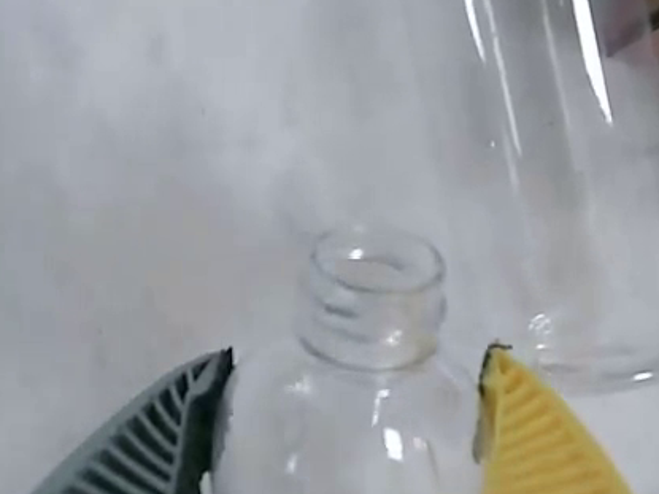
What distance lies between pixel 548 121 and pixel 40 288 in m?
0.120

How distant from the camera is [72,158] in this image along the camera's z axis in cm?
16.4

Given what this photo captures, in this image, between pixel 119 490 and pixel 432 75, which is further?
pixel 432 75

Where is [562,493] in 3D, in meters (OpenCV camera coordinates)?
(0.031, 0.032, 0.095)

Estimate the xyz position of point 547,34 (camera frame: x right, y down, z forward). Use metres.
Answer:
(0.048, -0.046, 0.160)

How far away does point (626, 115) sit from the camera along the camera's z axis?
0.159 m

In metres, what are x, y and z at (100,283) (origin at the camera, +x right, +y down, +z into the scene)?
(-0.052, 0.008, 0.163)

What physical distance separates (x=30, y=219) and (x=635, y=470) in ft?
0.481

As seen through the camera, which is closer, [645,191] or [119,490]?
[119,490]

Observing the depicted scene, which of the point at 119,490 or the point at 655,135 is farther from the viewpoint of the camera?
the point at 655,135

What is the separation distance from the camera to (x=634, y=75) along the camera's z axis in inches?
6.25

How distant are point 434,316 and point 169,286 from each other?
2.37 inches

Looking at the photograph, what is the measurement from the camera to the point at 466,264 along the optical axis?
16.0cm

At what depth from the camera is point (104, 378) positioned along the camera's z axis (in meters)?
0.163

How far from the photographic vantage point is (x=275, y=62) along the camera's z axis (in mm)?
162

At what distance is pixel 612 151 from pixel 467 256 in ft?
0.126

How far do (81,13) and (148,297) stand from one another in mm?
66

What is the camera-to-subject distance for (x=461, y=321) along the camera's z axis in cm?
16.0

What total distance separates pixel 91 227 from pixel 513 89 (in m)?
0.100

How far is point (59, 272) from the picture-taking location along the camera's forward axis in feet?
0.537

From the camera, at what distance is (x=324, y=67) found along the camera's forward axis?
16.2 cm
